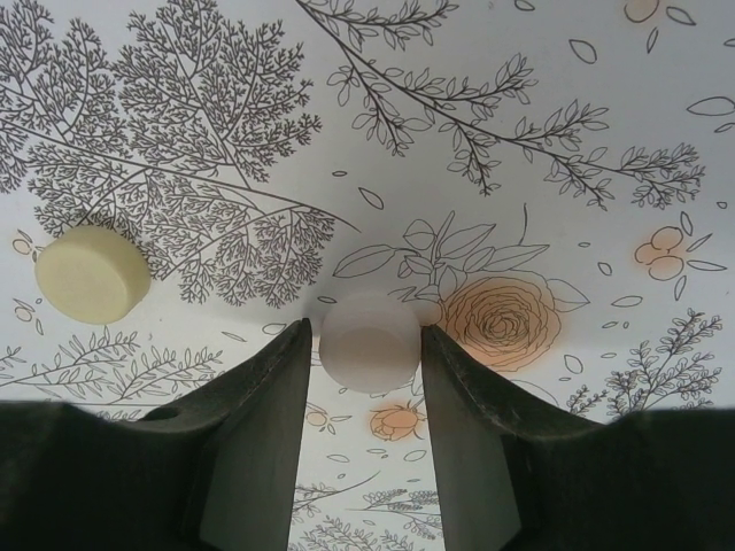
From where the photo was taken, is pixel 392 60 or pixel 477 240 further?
pixel 477 240

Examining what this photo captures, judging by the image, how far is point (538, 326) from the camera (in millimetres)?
145

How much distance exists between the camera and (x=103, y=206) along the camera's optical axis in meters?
0.134

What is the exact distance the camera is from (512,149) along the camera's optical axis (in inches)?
4.65

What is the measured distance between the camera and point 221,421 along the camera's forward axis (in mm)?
68

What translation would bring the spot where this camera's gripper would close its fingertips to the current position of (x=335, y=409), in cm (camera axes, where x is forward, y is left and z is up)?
(2.0, 1.1, -3.2)

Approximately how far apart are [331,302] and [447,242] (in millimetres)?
42

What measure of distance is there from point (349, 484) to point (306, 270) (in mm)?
105

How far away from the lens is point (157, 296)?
0.149 metres

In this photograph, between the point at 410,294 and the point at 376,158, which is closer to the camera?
the point at 376,158

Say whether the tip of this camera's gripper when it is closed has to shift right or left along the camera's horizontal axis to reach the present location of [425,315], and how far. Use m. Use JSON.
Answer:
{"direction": "right", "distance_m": 0.020}

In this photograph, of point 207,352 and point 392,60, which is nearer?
point 392,60

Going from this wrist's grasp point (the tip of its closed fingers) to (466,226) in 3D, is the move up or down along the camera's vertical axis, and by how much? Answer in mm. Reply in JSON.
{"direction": "up", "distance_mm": 33}

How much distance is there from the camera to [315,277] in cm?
14.1

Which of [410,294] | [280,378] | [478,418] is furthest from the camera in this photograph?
[410,294]

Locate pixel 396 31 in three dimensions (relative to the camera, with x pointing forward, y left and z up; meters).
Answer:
(0.107, -0.006, 0.057)

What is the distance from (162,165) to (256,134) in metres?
0.030

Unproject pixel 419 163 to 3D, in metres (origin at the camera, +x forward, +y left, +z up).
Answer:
(0.122, -0.013, 0.030)

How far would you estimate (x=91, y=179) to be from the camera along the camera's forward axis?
0.130m

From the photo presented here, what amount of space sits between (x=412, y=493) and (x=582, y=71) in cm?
16.8

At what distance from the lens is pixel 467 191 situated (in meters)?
0.124

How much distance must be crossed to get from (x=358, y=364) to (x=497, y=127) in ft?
0.261

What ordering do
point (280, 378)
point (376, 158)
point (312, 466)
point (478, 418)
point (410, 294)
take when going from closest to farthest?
point (478, 418), point (280, 378), point (376, 158), point (410, 294), point (312, 466)

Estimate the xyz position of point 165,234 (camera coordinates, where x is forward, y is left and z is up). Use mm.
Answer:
(137, 62, 12)

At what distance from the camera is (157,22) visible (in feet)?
0.357

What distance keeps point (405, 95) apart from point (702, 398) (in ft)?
0.475

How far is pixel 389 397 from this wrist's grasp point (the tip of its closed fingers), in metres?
0.032
